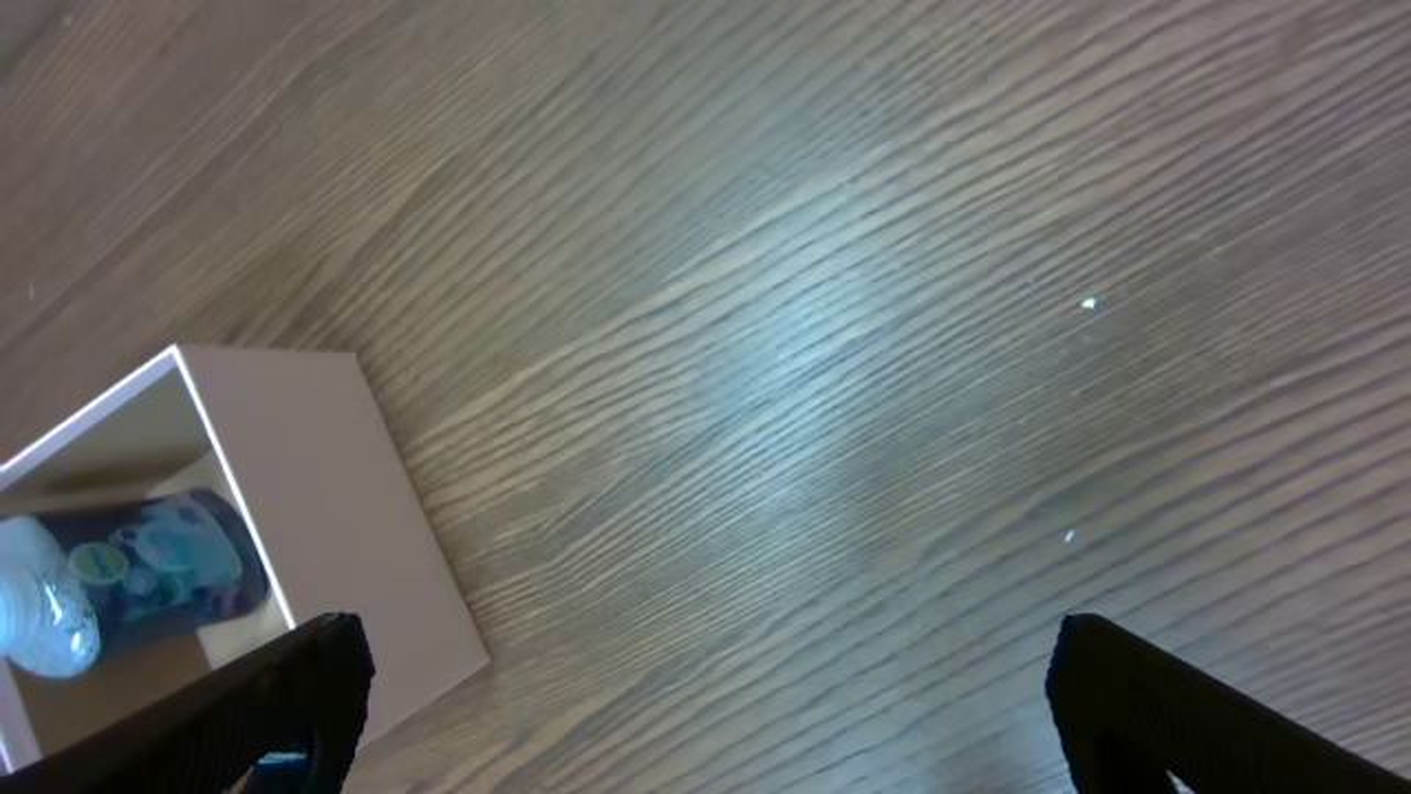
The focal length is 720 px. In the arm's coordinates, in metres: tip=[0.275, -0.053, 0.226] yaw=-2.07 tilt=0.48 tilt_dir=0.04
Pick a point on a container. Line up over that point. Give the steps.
Container: at (331, 519)
Going straight down, the gripper lands at: (837, 459)
Error right in the image ≈ -0.222 m
Error up in the image ≈ -0.029 m
Image right, in the arm's axes = (cos(yaw), sin(yaw)) = (cos(-2.07), sin(-2.07)) = (-0.479, -0.878)
Image up, in the arm's axes = (-sin(yaw), cos(yaw)) = (0.878, -0.479)
Move = error right * image right + error up * image up = -0.222 * (-0.479, -0.878) + (-0.029) * (0.878, -0.479) = (0.081, 0.209) m
New position = tip + move = (0.275, -0.053) + (0.081, 0.209) = (0.356, 0.156) m
Length of the move = sqrt(0.081^2 + 0.209^2) = 0.224 m
Lined up to begin with (within 0.02 m)? 0.224 >= 0.02, so no
